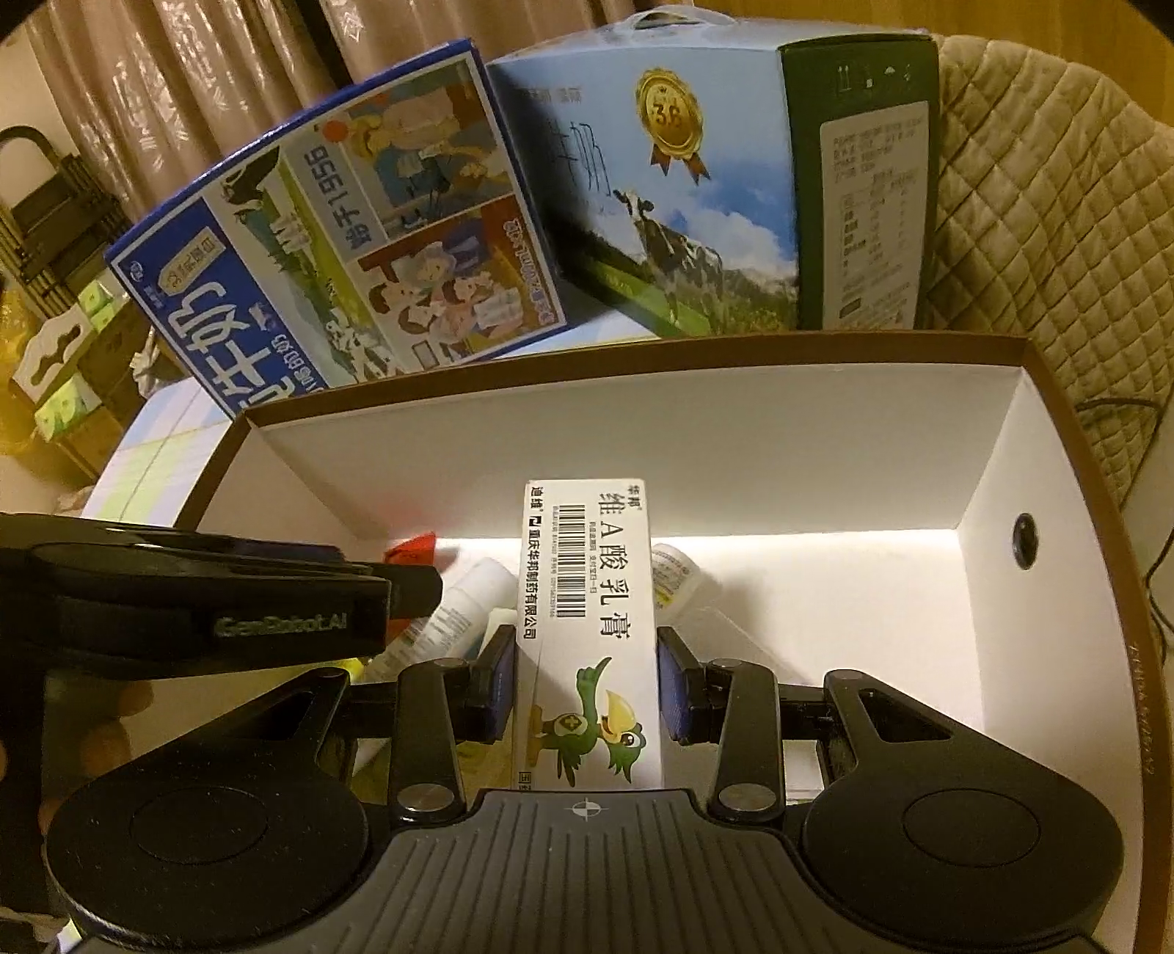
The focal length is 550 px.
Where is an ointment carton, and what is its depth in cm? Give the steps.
Pixel: (591, 632)
Edges: (517, 636), (656, 634)
Apparent size = √((656 - 517)² + (636 - 634)²) = 139 px
True size ≈ 3.4 cm
Depth = focal length · true size / apparent size = 550 · 3.4 / 139 = 13.5 cm
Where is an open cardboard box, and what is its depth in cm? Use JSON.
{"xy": [1057, 514], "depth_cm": 12.8}
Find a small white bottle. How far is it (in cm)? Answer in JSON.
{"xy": [679, 580], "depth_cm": 22.9}
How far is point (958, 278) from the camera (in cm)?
31.8
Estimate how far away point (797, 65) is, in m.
0.139
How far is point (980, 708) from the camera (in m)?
0.178
